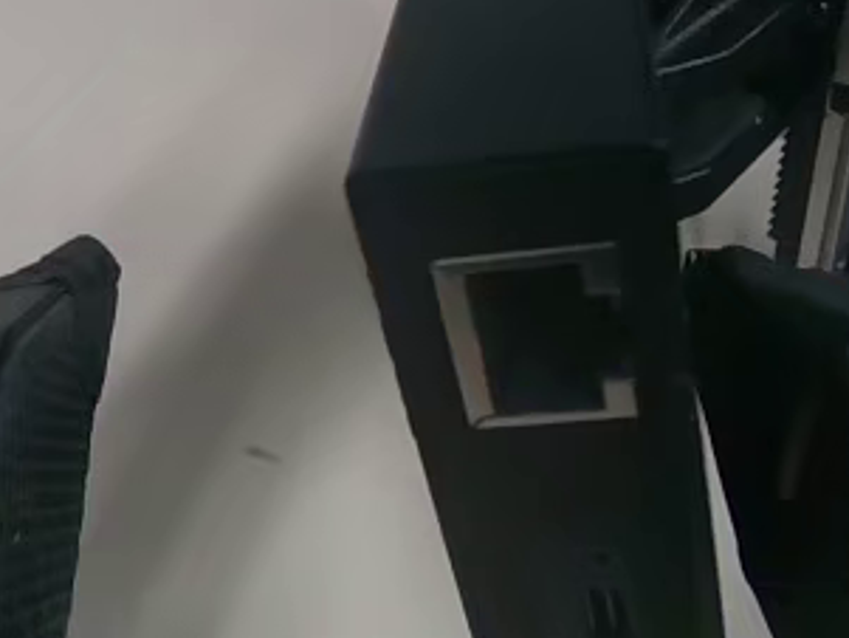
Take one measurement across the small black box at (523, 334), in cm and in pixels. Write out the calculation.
Real size ≈ 2.1 cm
Edges: (392, 354), (679, 312)
Apparent size = √((679 - 392)² + (354 - 312)²) = 290 px
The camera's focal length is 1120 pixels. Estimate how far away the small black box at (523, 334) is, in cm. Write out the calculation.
Depth = focal length × real size / apparent size = 1120 × 2.1 / 290 = 8.1 cm
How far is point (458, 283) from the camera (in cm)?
8.0
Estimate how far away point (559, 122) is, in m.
0.078
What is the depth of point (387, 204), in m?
0.079
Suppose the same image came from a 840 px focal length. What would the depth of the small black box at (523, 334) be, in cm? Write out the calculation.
Depth = focal length × real size / apparent size = 840 × 2.1 / 290 = 6.1 cm
